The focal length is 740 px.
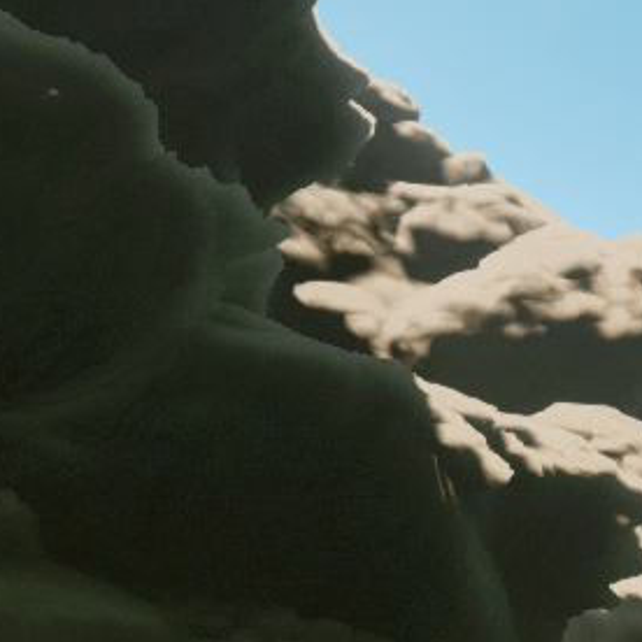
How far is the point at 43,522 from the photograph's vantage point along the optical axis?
877 inches

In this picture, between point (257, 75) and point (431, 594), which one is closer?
point (431, 594)

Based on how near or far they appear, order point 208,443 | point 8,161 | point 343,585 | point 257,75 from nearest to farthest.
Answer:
point 8,161
point 208,443
point 343,585
point 257,75

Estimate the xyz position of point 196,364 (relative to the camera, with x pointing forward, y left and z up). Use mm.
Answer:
(27510, 4199, -1546)

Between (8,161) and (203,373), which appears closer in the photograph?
(8,161)

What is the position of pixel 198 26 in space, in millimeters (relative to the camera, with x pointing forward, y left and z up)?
(42490, 6321, 16141)

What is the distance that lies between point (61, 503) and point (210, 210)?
33.8ft

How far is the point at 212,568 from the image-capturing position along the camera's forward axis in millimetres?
24198

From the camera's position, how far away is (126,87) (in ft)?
80.8

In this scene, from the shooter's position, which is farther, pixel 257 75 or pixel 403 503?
pixel 257 75

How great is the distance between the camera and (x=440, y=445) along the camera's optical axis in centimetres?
2957

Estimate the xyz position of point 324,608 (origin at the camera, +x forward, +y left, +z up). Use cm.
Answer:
(2661, -31, -1021)

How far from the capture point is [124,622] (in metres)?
20.0

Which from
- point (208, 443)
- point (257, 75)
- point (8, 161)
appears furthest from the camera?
point (257, 75)

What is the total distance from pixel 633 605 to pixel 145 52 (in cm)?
4537

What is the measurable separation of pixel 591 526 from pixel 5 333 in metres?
27.1

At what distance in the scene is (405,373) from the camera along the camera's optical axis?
31.7 m

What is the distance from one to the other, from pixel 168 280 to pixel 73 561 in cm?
865

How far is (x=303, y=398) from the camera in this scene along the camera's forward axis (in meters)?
27.3

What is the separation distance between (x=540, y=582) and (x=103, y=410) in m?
21.6

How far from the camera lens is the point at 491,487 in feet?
97.7

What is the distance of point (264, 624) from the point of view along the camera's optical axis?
2325 cm

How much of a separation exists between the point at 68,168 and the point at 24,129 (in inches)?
78.3
